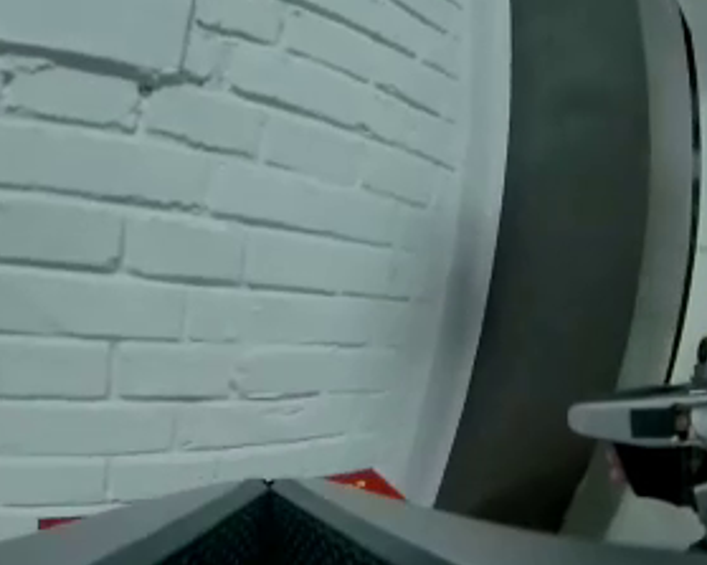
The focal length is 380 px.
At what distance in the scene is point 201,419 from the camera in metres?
0.355

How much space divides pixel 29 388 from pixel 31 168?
0.633 feet

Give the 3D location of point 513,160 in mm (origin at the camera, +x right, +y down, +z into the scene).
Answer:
(225, -164, 525)

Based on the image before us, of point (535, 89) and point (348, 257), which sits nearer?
point (348, 257)

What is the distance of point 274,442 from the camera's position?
0.415 m

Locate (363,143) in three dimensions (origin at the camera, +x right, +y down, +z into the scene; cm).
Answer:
(1.5, -15.5, 42.2)

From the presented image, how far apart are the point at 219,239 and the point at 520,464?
1.540ft

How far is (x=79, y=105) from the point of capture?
0.784ft

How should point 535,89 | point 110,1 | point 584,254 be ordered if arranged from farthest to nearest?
1. point 535,89
2. point 584,254
3. point 110,1

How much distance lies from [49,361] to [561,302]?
55.7 cm

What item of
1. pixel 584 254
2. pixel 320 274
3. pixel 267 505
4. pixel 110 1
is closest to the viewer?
pixel 267 505

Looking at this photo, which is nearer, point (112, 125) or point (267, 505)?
point (267, 505)

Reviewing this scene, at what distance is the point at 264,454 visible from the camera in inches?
16.15

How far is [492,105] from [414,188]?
18.6 cm

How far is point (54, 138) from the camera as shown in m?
0.231

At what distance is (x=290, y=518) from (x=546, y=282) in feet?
1.566

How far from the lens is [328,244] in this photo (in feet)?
1.357

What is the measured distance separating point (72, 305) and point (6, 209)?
98mm

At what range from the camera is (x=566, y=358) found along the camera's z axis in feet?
1.518

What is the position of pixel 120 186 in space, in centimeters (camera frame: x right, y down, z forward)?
(-19.0, -8.2, 27.2)

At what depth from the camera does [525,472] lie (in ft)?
1.572

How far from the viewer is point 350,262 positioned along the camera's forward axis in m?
0.436

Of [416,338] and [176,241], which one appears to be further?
[416,338]
